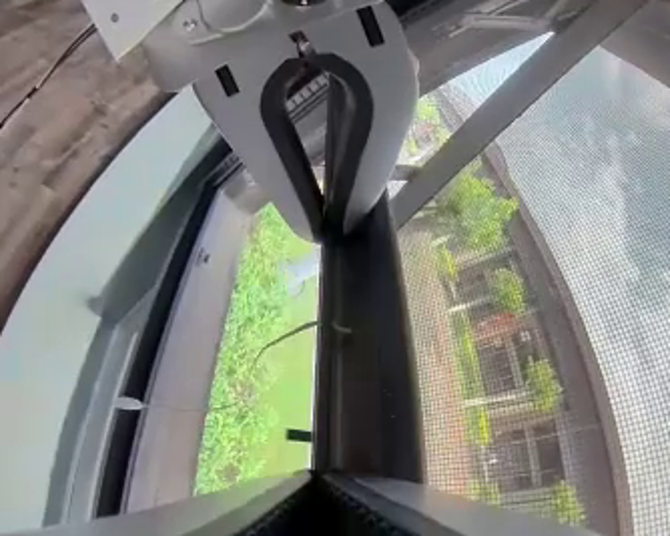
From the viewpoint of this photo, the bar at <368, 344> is 4.9 inches away.
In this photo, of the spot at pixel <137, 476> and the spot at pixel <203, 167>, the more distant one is the spot at pixel <203, 167>.
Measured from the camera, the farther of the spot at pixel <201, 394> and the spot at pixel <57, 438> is the spot at pixel <57, 438>.
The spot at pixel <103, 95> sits 56.5 inches from the camera.
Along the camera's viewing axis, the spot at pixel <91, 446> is 28.7 inches out.
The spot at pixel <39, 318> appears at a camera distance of 30.4 inches.
